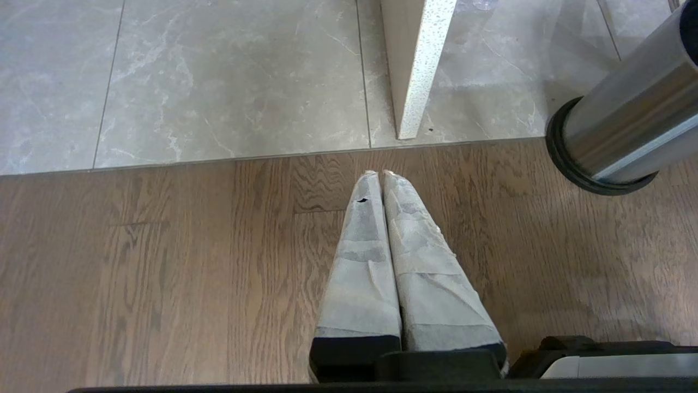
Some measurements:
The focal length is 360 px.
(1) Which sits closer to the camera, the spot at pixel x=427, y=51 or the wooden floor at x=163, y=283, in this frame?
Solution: spot at pixel x=427, y=51
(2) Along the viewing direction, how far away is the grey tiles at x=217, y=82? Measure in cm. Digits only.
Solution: 84.2
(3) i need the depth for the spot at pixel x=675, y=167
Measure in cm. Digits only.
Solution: 74.1
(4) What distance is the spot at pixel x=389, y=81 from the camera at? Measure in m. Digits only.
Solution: 0.834
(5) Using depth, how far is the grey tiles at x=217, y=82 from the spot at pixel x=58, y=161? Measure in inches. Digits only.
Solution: 15.4
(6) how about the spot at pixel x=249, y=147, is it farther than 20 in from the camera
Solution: yes
